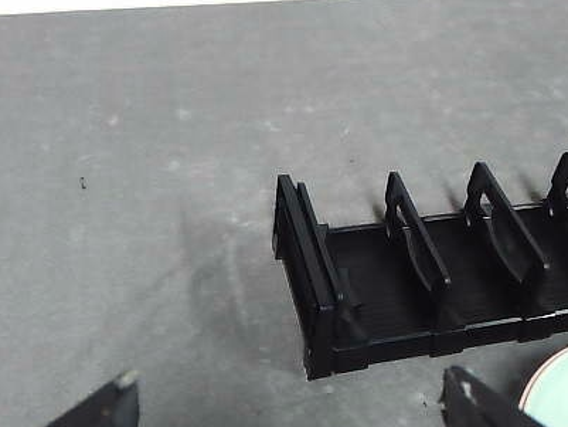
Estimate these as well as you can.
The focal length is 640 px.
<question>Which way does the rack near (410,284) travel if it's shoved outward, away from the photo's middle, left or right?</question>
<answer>right</answer>
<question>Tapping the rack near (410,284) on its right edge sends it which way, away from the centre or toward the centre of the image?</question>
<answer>toward the centre</answer>
